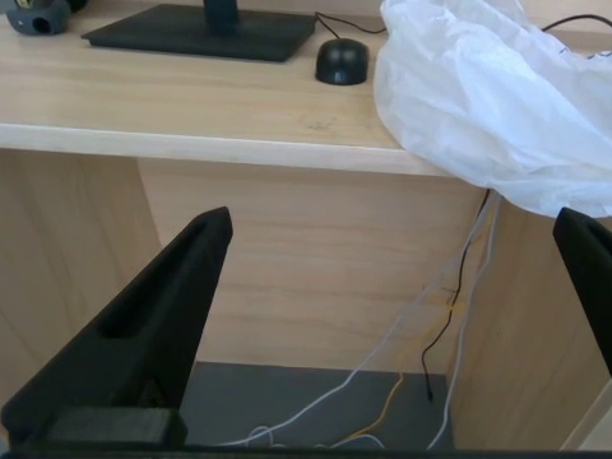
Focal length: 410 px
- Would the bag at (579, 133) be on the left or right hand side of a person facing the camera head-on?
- Left
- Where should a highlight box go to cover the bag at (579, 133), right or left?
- Right
